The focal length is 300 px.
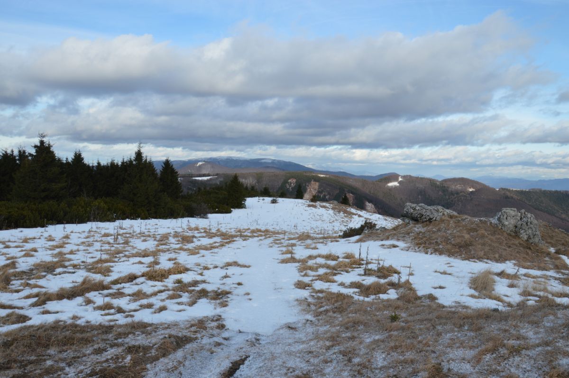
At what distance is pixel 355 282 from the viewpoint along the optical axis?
9.28 metres

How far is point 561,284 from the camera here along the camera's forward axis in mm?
9344

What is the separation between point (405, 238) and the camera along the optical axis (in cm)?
1580

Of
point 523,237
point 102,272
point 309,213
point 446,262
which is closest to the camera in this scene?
point 102,272

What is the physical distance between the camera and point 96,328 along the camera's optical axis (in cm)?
560

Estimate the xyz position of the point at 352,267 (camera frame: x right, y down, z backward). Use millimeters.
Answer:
(2615, 3016, -11406)

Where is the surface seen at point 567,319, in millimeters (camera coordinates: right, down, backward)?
(4727, 2183, -4961)

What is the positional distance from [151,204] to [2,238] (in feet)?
46.8

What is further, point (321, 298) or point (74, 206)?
point (74, 206)

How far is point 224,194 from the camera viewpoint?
148ft

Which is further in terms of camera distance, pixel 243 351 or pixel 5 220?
pixel 5 220

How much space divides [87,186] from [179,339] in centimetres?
3736

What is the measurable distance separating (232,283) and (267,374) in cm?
532

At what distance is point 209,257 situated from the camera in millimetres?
12961

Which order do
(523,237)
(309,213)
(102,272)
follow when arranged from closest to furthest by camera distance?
(102,272)
(523,237)
(309,213)

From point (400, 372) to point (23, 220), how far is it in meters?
19.8

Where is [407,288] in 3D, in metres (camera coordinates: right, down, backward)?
(3.56, 2.88, -8.59)

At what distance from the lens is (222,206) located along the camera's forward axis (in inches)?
1476

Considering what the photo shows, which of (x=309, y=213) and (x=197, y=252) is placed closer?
(x=197, y=252)

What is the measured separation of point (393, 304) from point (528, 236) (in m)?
11.4

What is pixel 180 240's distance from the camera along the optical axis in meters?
16.2

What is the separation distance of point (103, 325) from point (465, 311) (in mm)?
7303

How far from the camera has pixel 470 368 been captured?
12.7 ft
